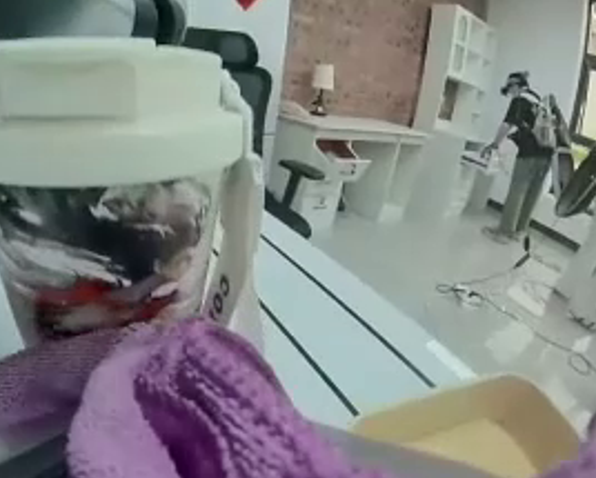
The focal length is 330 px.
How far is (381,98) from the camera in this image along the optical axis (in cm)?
331.5

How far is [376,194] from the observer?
9.884ft

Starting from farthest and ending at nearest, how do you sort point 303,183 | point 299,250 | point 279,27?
1. point 303,183
2. point 279,27
3. point 299,250

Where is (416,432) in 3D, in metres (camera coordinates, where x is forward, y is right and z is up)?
(0.207, 0.081, -0.117)

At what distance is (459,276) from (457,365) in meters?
2.349

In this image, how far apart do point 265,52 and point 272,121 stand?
37.7cm

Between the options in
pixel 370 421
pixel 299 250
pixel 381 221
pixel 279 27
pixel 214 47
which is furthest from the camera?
pixel 381 221

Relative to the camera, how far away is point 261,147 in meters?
1.696

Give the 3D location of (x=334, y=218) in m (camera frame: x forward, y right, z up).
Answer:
(2.916, 0.302, 0.162)

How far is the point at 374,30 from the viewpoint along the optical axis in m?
2.914

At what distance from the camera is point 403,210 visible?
327.7cm

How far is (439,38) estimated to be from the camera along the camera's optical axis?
3223 millimetres

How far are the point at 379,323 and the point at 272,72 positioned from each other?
1.753 m

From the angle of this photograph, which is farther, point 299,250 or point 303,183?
point 303,183

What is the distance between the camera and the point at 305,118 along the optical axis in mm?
2455

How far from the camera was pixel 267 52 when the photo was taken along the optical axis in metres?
1.697

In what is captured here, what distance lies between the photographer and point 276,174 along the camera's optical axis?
2.372 m

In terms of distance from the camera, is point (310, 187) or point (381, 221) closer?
point (310, 187)

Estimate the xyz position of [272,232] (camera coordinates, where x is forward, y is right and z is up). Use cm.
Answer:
(45.4, -3.3, 0.9)

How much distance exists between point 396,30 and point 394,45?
0.148 m

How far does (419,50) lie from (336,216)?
78.12 inches

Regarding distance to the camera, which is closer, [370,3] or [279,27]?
[279,27]

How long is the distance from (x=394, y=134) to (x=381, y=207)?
62.0 centimetres
